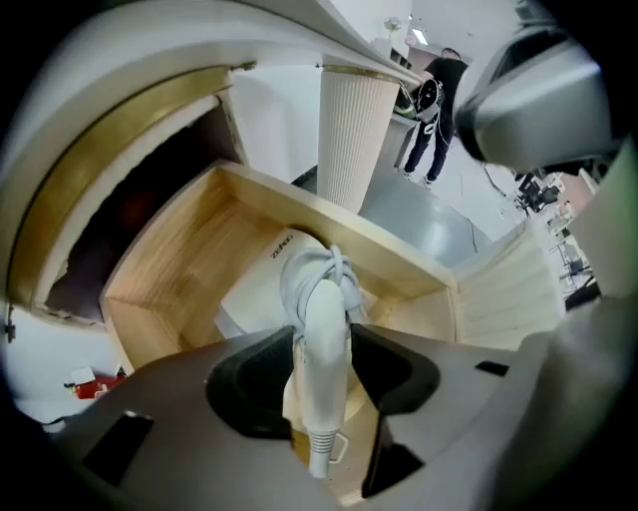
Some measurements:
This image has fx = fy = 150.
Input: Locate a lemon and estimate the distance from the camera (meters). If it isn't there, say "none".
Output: none
Input: What's the distance from my viewpoint to the white hair dryer? If it isn't there, say "none".
Output: approximately 0.114 m
Input: I'd like the distance from the camera to the point at (x=401, y=213).
Output: approximately 1.024 m
